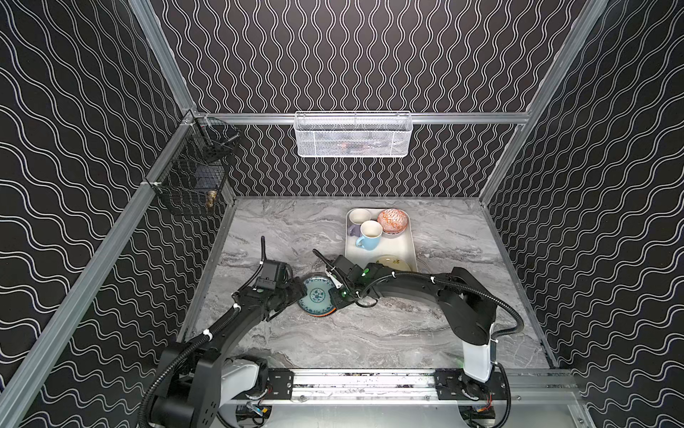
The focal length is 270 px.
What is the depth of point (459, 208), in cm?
118.9
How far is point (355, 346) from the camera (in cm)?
83.0
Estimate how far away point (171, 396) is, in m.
0.419
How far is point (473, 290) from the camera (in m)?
0.454
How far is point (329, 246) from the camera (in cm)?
106.3
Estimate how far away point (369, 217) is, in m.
1.039
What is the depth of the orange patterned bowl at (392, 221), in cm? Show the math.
Edge pixels: (378, 221), (407, 221)
Real span ≈ 11.4 cm
Apparent span = 407 − 378 = 29 px
Depth = focal length × real span / apparent span = 270 × 11.4 / 29 = 106.1 cm
